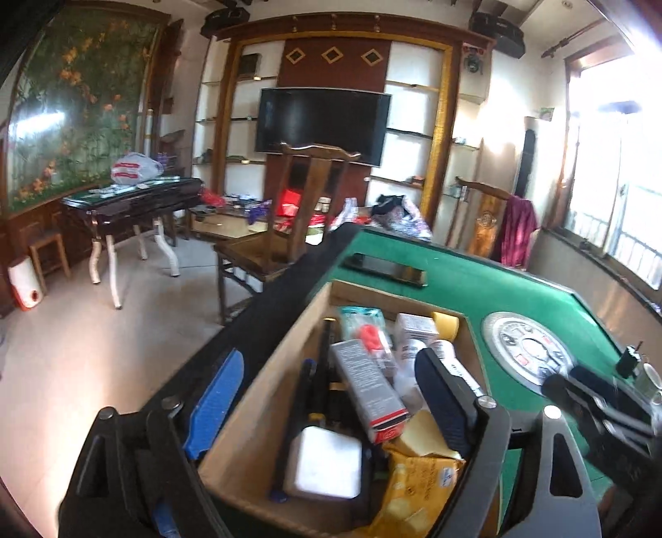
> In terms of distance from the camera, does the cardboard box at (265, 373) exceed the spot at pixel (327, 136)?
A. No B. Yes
A.
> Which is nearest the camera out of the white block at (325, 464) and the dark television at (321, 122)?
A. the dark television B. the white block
B.
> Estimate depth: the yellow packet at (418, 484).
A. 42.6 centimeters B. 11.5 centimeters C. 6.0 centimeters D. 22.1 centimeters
B.
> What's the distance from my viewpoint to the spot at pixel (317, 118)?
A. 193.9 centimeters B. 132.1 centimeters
A.
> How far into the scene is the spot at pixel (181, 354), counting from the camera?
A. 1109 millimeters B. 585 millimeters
A.
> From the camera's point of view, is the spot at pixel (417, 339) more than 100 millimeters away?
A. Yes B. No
A.
